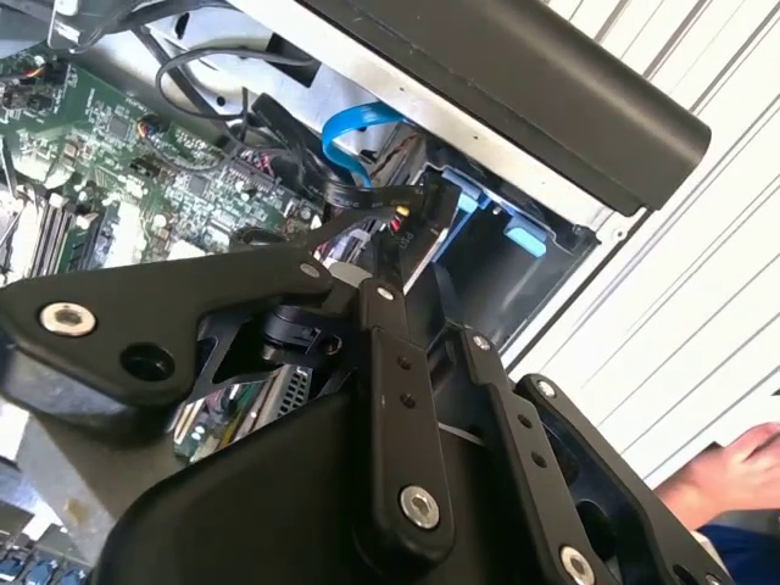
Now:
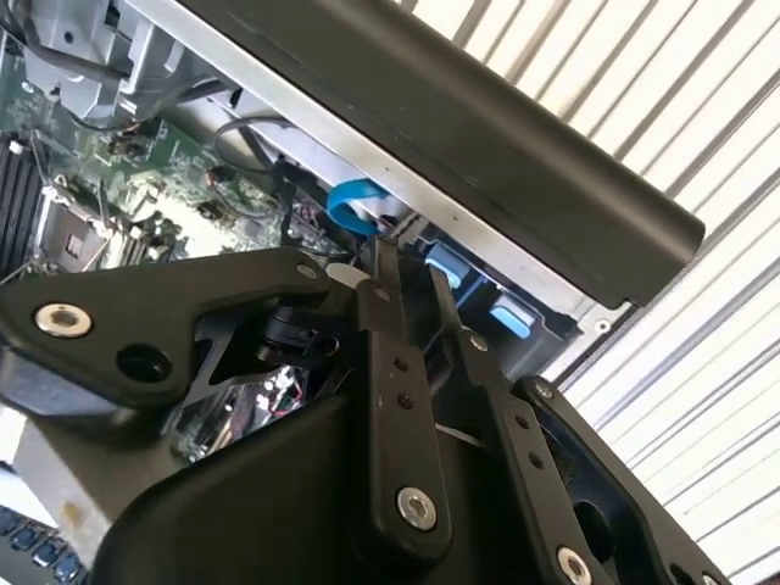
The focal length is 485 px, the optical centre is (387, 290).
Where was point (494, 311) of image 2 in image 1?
[509, 232]
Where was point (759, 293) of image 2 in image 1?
[695, 202]
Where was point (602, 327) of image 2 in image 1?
[619, 235]
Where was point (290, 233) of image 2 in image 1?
[241, 185]
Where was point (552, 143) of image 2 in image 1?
[572, 51]
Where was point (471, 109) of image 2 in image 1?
[491, 17]
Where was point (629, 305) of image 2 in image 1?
[644, 210]
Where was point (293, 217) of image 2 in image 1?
[244, 167]
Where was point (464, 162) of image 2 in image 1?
[487, 76]
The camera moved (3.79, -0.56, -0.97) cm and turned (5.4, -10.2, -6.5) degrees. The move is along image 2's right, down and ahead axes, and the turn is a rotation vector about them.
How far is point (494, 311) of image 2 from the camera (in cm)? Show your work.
Same point in image 1: (509, 232)
Lens distortion: small
Corrected for the turn = (509, 232) rotated by (-5.4, 10.2, 6.5) degrees = (609, 296)
Shift in x = 609 - 494 = 115 px
Pixels from centre = 609 - 387 = 222 px
Depth = (focal length * move right - pixels from centre * move ahead) / shift = (485 * 3.79 - 222 * (-0.97)) / 115 = (1838.15 - (-215.34)) / 115 = 2053.49 / 115 = 17.9 cm
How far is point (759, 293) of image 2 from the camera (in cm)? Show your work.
Same point in image 1: (695, 202)
Lens distortion: small
Corrected for the turn = (695, 202) rotated by (-5.4, 10.2, 6.5) degrees = (836, 285)
Shift in x = 836 - 759 = 77 px
Pixels from centre = 836 - 387 = 449 px
Depth = (focal length * move right - pixels from centre * move ahead) / shift = (485 * 3.79 - 449 * (-0.97)) / 77 = (1838.15 - (-435.53)) / 77 = 2273.68 / 77 = 29.5 cm
